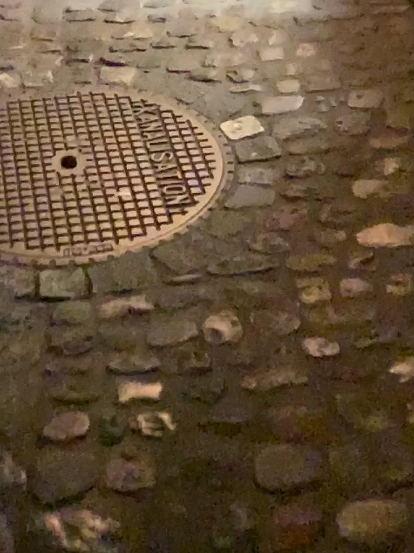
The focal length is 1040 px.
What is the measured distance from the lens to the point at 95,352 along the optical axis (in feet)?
5.86

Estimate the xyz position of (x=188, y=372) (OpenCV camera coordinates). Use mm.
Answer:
(-31, 157, 1746)

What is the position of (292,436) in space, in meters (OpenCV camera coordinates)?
(0.13, 0.24, 1.63)

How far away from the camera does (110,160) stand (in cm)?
228

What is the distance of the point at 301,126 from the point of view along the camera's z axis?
2.37 m

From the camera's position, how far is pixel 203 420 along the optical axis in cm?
166

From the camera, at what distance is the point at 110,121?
2.42 meters

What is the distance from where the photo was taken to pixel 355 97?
97.2 inches

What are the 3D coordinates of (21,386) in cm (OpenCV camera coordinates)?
(-31, 18, 172)

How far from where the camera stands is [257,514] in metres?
1.51

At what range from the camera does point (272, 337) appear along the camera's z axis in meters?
1.80

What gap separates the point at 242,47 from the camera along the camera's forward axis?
2.70m
